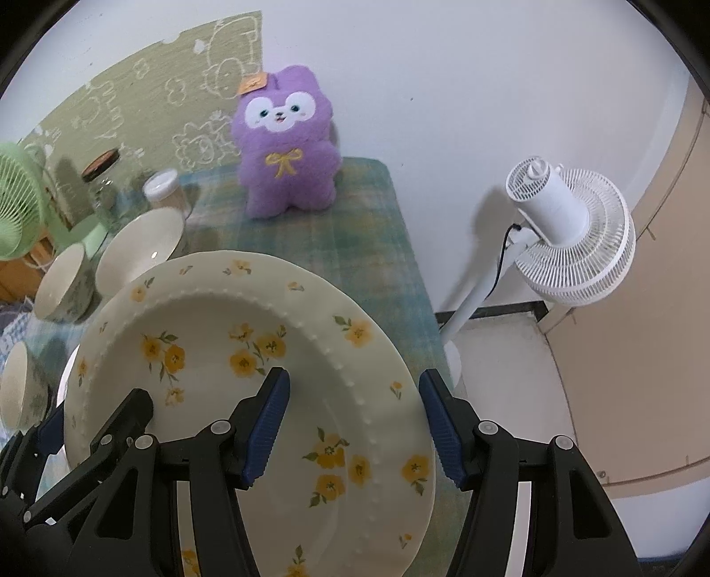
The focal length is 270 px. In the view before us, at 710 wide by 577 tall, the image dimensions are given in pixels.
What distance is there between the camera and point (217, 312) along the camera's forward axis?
0.406 ft

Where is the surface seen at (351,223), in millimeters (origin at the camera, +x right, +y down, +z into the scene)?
(-2, -102, 333)

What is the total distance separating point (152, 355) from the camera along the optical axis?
121 millimetres

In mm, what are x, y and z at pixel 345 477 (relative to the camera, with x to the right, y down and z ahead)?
(-3, 75, 102)

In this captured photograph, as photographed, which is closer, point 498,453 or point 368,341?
point 498,453

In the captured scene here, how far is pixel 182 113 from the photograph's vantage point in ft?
0.967

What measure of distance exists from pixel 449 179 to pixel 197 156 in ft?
1.587

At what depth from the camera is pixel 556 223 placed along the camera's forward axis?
1.128 ft

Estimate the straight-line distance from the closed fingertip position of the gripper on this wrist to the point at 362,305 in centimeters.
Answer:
14.5

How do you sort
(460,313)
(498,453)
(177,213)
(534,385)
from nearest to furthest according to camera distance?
(498,453) → (177,213) → (460,313) → (534,385)

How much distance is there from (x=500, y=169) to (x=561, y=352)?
0.917 metres

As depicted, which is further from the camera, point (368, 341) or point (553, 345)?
point (553, 345)

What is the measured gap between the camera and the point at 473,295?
590 mm

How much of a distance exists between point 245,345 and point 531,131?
609mm

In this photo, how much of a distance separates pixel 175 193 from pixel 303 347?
33.9cm

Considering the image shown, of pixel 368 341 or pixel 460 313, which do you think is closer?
pixel 368 341

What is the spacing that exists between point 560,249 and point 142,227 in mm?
641

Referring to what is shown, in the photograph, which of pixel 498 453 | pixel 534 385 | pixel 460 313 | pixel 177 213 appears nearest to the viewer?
pixel 498 453

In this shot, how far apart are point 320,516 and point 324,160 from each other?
346mm

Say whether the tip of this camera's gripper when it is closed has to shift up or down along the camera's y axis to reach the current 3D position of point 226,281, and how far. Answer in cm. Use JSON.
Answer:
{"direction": "up", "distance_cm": 4.8}

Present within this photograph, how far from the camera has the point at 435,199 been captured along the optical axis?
0.535m

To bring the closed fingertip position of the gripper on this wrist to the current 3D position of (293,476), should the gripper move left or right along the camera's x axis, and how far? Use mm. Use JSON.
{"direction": "left", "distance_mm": 30}

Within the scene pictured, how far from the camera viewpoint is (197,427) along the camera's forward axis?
0.118m

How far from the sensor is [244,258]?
12.7cm

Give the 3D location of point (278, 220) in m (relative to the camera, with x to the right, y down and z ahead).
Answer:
(-0.096, -0.108, 0.334)

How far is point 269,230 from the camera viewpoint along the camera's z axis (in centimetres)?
32.4

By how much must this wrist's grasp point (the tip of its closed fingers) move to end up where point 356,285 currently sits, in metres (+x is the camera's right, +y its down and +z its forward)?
(0.003, -0.057, 0.153)
